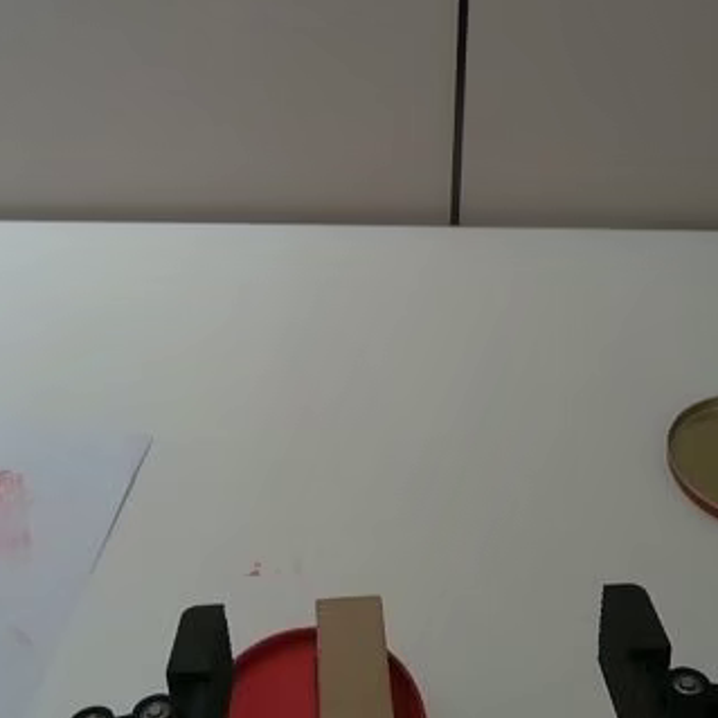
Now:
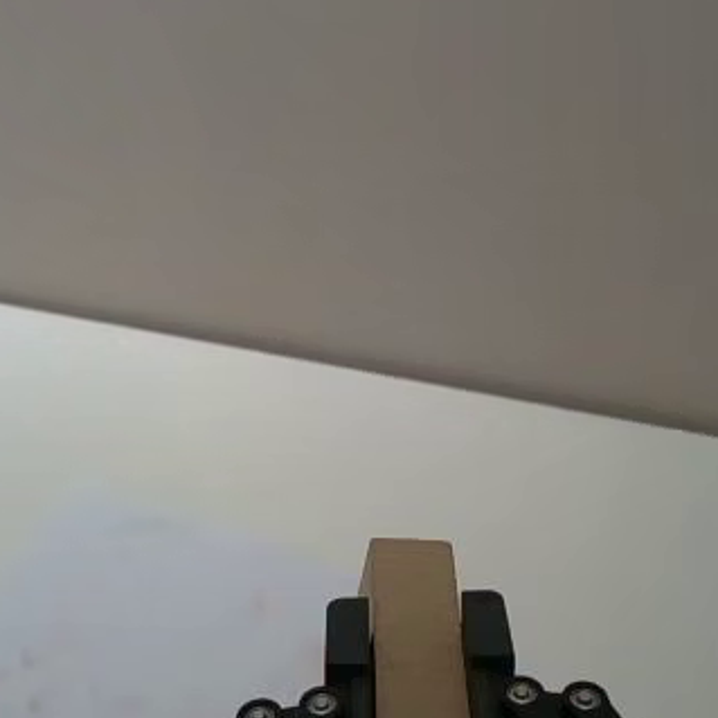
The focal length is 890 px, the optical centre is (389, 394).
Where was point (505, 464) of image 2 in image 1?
[180, 286]
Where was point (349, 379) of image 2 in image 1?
[14, 229]
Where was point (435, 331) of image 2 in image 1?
[95, 161]
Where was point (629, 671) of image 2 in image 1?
[297, 460]
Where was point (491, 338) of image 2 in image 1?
[156, 158]
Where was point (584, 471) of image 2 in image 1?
[265, 279]
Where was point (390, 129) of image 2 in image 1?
out of view
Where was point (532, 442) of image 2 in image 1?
[211, 260]
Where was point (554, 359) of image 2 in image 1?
[227, 170]
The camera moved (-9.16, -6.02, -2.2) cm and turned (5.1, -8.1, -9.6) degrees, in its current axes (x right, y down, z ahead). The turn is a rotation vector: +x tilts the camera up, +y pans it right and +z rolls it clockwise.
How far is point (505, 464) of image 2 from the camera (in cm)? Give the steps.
Match in image 1: (180, 286)
Lens distortion: small
Without the rotation = (180, 286) rotated by (-5.1, 8.1, 9.6) degrees = (324, 345)
Disparity in x = 324 - 505 = -181 px
Pixels from centre = 324 - 389 = -65 px
Depth = (focal length × move right - pixels from centre × move ahead) / disparity = (890 × (-9.16) - (-65) × (-2.2)) / (-181) = (-8152.4 - 143) / (-181) = -8295.4 / (-181) = 45.8 cm
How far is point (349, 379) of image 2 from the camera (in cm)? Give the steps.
Match in image 1: (14, 229)
Lens distortion: small
Without the rotation = (14, 229) rotated by (-5.1, 8.1, 9.6) degrees = (182, 269)
Disparity in x = 182 - 349 = -167 px
Pixels from centre = 182 - 389 = -207 px
Depth = (focal length × move right - pixels from centre × move ahead) / disparity = (890 × (-9.16) - (-207) × (-2.2)) / (-167) = (-8152.4 - 455.4) / (-167) = -8607.8 / (-167) = 51.5 cm
